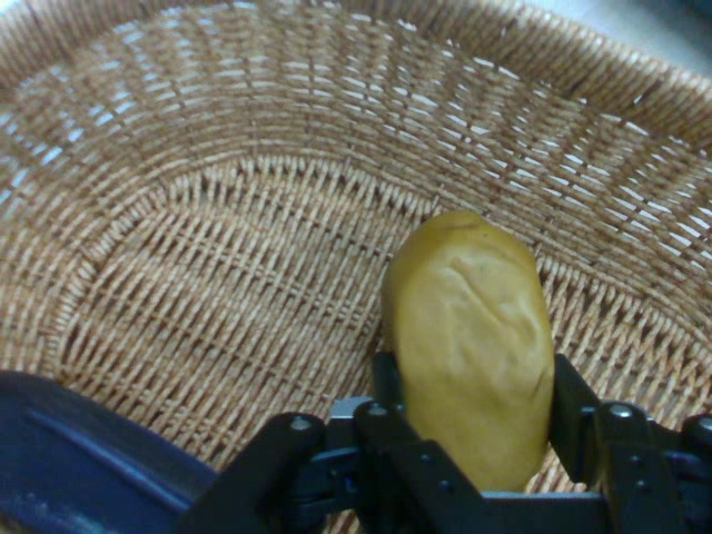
Is the potato @ column 473, row 335 less than 4 inches out from the lens?
=> No.
How distant is the surface at column 574, row 304 from the potato @ column 473, row 335 in inches? Answer in a sentence.
=> The estimated distance from the surface at column 574, row 304 to the potato @ column 473, row 335 is 3.8 inches.
Give the 3D distance separating the surface at column 126, row 393 and the surface at column 29, row 149. I need it in inches. Answer in a sentence.
=> From the surface at column 126, row 393 to the surface at column 29, row 149 it is 3.7 inches.
The surface at column 29, row 149 is how far from the camera in inches? Answer in a sentence.
=> The distance from the camera to the surface at column 29, row 149 is 9.3 inches.
how far apart the surface at column 320, row 266 and the surface at column 340, row 319
I need it in inches. Answer in a sentence.
=> The vector from the surface at column 320, row 266 to the surface at column 340, row 319 has a length of 0.9 inches.
From where this photo was taken, how far away is the surface at column 663, row 178 in inches? Answer in a sentence.
=> Looking through the camera, the surface at column 663, row 178 is about 8.7 inches away.
